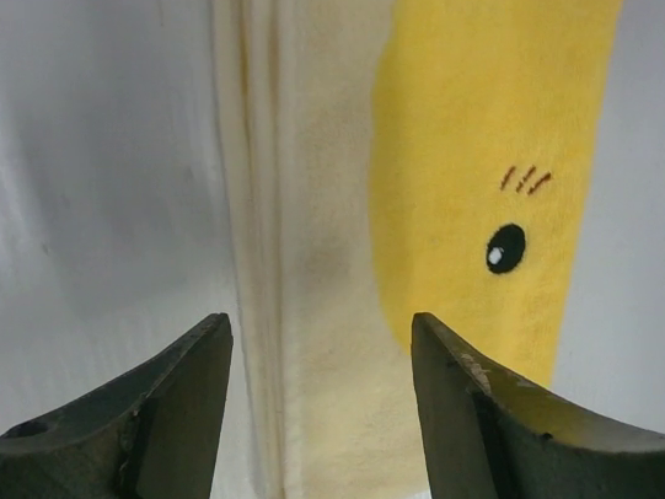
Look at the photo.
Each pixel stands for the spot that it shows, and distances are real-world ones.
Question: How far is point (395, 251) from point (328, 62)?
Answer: about 6.5 cm

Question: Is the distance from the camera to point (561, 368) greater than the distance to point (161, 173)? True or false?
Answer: true

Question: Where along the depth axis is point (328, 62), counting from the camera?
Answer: about 14.7 cm

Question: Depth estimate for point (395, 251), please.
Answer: about 17.8 cm

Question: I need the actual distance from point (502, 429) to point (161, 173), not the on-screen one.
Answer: about 11.6 cm

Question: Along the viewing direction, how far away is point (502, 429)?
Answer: about 7.5 cm

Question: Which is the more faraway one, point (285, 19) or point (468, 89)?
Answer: point (468, 89)

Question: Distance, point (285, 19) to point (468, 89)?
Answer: about 6.4 cm

